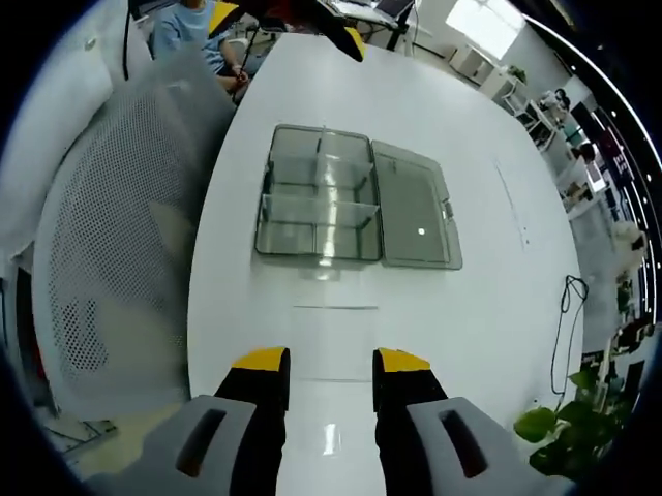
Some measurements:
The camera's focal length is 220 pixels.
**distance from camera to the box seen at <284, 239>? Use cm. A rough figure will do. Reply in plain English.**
The range from the camera to the box seen at <284, 239> is 23 centimeters.

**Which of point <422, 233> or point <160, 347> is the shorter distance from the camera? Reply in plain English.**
Comparing point <422, 233> with point <160, 347>, the nearer to the camera is point <160, 347>.

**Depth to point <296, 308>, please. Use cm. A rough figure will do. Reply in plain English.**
Along the camera's viewing axis, point <296, 308> is 21 centimeters out.

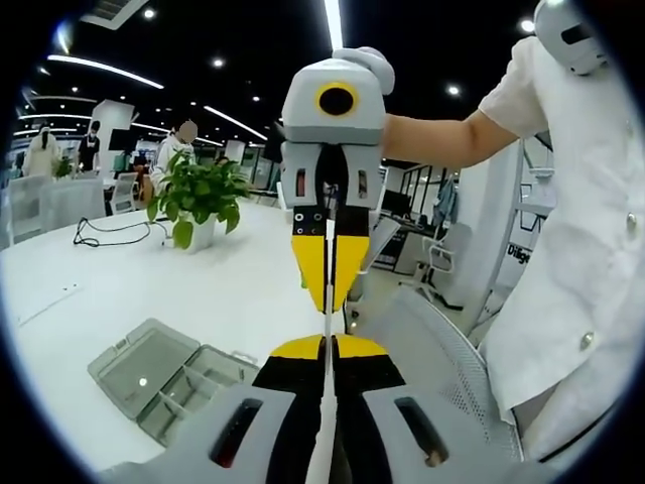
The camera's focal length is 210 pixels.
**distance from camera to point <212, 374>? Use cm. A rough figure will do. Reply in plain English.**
The range from the camera to point <212, 374> is 22 centimeters.

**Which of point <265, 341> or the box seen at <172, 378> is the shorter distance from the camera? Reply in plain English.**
Comparing point <265, 341> with the box seen at <172, 378>, the nearer to the camera is the box seen at <172, 378>.

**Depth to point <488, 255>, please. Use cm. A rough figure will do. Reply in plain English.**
Along the camera's viewing axis, point <488, 255> is 163 centimeters out.

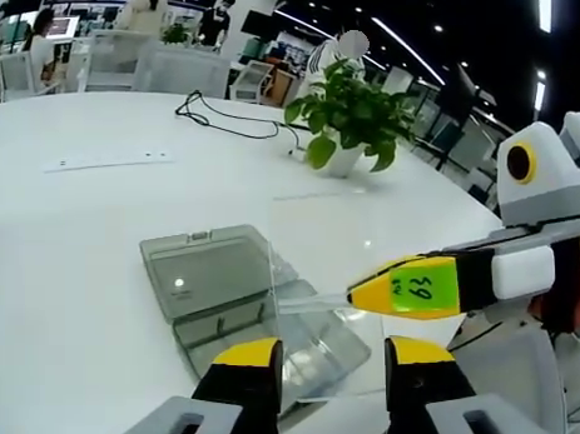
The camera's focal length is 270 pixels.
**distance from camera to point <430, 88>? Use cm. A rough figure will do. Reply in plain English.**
The range from the camera to point <430, 88> is 452 centimeters.

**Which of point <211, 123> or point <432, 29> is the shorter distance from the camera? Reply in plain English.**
Comparing point <211, 123> with point <432, 29>, the nearer to the camera is point <211, 123>.

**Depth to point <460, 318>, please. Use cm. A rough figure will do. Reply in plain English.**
Along the camera's viewing axis, point <460, 318> is 38 centimeters out.

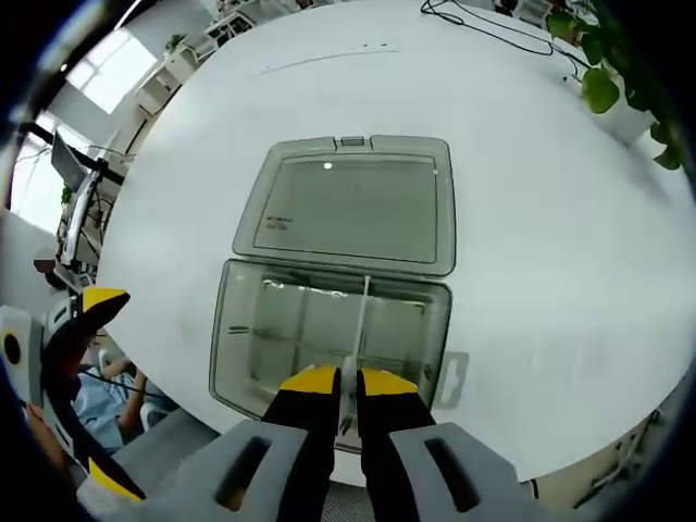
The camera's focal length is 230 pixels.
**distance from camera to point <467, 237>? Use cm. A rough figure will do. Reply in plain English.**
The range from the camera to point <467, 237> is 17 centimeters.

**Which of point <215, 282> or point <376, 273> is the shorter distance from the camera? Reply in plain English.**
Comparing point <215, 282> with point <376, 273>, the nearer to the camera is point <376, 273>.

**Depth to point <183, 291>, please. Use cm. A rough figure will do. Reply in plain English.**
Along the camera's viewing axis, point <183, 291> is 22 centimeters out.

